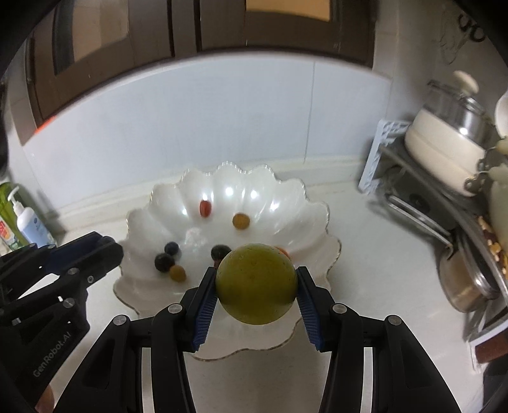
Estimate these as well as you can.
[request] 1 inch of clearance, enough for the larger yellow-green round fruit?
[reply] no
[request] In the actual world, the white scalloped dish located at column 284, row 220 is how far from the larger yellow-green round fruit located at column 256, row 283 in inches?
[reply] About 8.0 inches, straight-line.
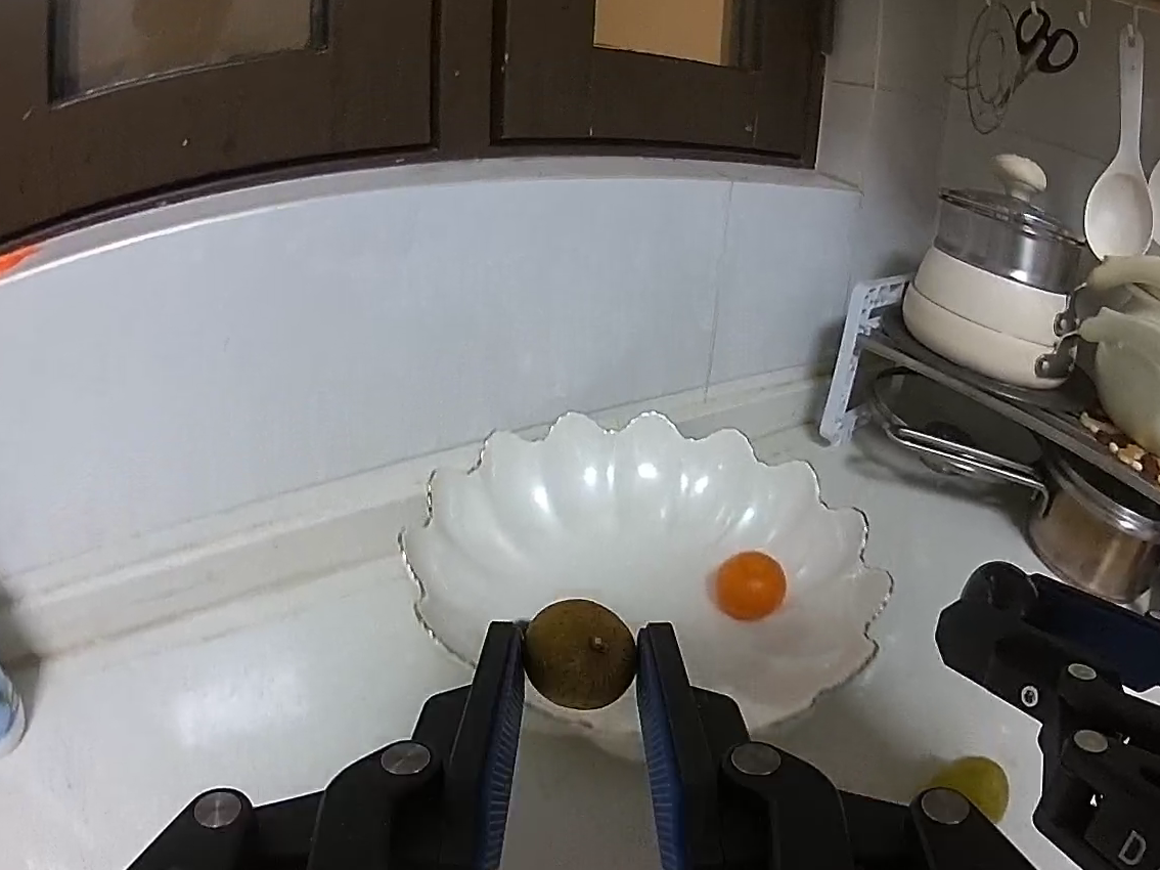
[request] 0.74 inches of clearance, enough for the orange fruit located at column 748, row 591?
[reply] no
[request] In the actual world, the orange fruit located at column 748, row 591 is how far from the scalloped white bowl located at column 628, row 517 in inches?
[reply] About 4.7 inches, straight-line.
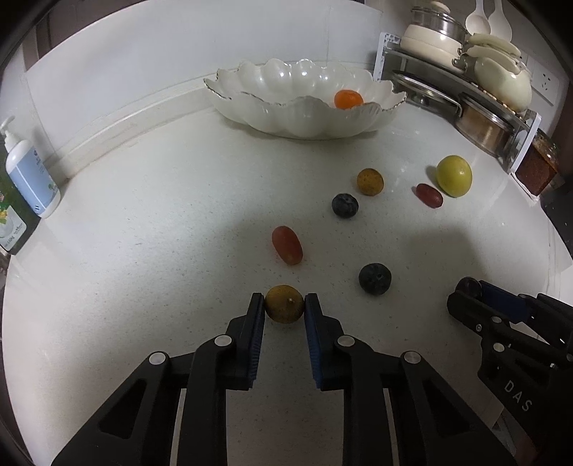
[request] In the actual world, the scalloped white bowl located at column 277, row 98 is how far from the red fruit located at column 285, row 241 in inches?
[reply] About 12.0 inches, straight-line.
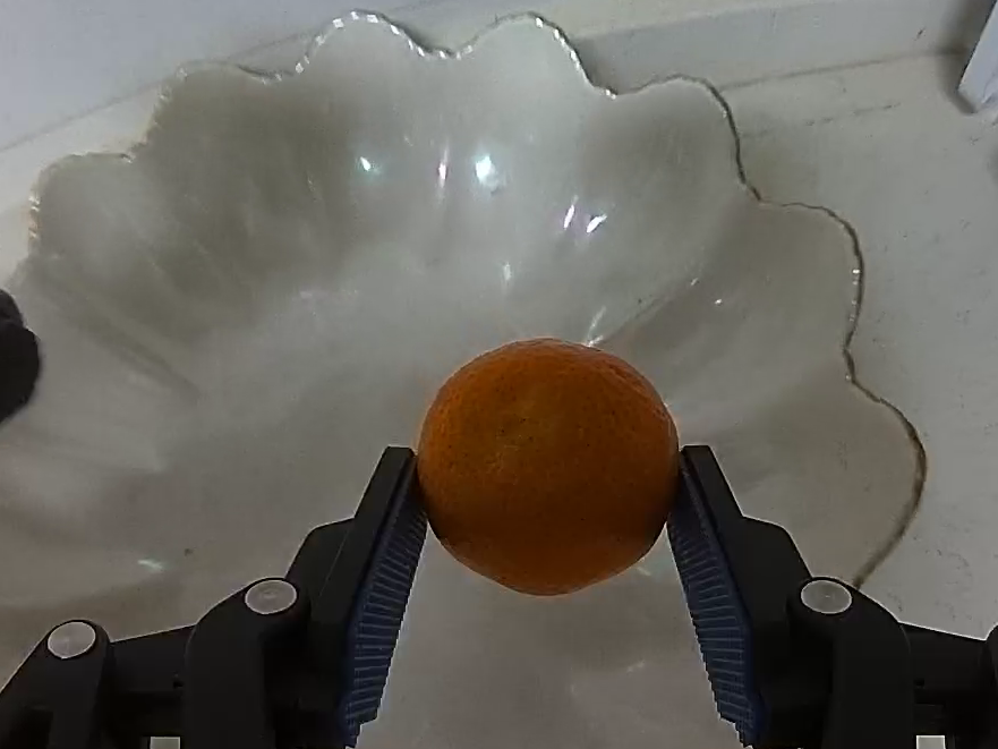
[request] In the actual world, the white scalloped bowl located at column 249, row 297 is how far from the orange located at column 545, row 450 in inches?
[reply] About 7.0 inches, straight-line.
